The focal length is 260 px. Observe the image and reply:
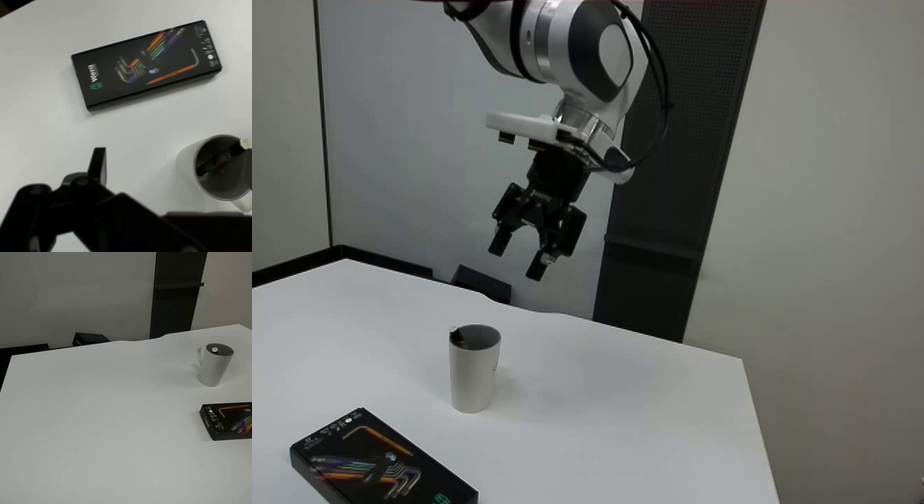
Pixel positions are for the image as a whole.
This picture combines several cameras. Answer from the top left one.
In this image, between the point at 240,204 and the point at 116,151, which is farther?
the point at 116,151

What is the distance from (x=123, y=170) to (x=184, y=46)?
0.239 metres

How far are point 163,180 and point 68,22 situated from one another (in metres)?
0.336

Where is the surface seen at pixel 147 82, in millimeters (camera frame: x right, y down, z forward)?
(37, -74, 435)

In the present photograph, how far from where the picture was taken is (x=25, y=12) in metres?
0.475

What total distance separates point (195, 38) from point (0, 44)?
34.8cm

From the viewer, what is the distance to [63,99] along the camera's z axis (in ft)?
1.507

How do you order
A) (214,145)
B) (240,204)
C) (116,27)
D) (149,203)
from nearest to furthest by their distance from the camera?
(240,204)
(214,145)
(149,203)
(116,27)

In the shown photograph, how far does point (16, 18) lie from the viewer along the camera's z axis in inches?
18.61

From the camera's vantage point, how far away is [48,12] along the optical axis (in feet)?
1.563

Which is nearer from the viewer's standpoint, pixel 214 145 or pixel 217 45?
pixel 214 145

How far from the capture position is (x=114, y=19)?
479mm

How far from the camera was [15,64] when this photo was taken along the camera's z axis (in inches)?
18.23

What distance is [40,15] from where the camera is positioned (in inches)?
18.71

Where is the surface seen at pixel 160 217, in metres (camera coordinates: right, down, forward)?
(0.011, 0.031, 0.086)

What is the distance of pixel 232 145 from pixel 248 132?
15.2cm

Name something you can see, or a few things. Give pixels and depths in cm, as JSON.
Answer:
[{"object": "cup", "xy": [187, 163], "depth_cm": 35.6}, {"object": "pen", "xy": [237, 149], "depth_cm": 33.1}]

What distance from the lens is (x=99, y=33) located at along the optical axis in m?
0.475
